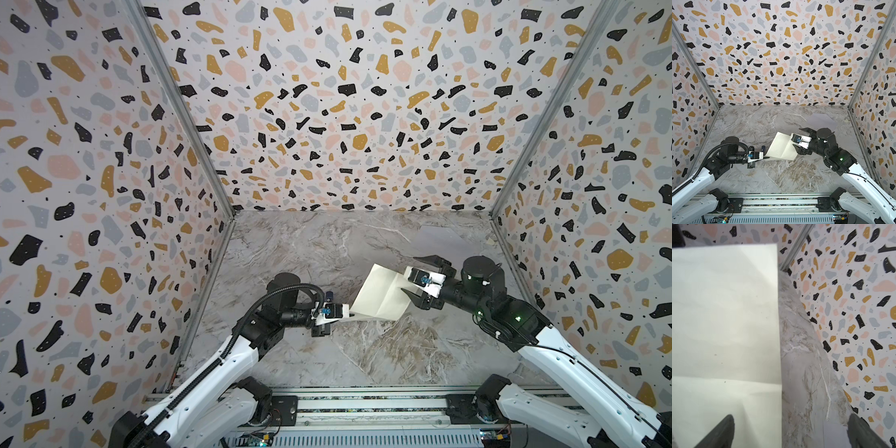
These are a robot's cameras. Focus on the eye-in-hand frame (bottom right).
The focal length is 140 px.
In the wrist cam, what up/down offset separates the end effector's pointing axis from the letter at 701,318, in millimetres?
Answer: 59 mm up
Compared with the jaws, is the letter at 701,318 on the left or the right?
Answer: left
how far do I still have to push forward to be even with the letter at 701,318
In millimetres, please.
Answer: 33 mm
